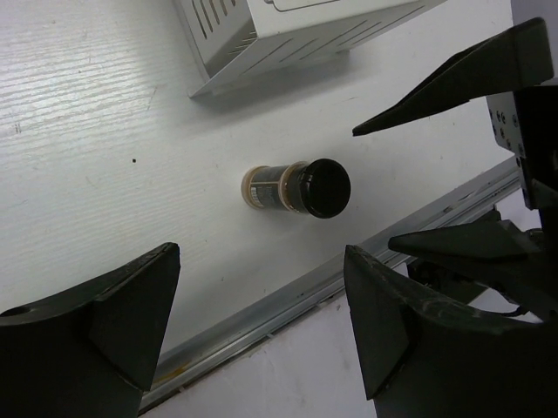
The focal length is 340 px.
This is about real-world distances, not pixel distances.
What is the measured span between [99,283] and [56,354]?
3.2 cm

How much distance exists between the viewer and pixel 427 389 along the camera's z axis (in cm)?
6.9

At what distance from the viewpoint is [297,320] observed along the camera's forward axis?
0.353 m

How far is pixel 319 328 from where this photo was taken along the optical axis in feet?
1.190

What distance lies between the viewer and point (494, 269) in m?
0.177

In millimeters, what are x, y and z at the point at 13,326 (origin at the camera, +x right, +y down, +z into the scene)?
(-43, 19, 56)

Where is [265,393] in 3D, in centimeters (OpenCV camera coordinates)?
(-0.7, 17.9, 33.6)

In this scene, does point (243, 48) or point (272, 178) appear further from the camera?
point (272, 178)

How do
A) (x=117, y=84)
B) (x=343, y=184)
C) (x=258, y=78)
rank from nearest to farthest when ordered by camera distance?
(x=343, y=184) < (x=117, y=84) < (x=258, y=78)

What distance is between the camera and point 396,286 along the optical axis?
95 millimetres

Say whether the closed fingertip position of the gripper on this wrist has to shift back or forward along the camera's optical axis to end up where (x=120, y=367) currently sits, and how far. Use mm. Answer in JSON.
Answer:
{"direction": "back", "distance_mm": 56}

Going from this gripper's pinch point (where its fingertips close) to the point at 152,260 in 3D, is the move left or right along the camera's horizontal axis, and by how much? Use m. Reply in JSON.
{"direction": "left", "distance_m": 0.036}

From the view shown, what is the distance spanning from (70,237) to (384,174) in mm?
324

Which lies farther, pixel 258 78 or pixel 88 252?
pixel 258 78

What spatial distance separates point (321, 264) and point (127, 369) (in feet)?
0.927

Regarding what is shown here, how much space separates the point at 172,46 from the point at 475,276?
0.896 ft

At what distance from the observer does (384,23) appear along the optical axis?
0.264 m

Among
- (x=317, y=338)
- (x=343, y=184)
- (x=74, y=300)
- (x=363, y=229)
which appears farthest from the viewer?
(x=363, y=229)

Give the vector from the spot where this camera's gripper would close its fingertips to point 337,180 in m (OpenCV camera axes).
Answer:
(0.050, -0.039, 0.086)

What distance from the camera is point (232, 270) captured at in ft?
1.034

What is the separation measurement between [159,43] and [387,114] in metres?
0.191

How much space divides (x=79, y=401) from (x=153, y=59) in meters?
0.259

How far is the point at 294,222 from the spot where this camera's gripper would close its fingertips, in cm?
19.6

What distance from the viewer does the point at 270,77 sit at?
1.050 feet

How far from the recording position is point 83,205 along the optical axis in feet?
0.831

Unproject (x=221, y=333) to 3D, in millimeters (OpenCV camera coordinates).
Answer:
(-47, 114, 320)

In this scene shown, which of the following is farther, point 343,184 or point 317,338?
point 317,338
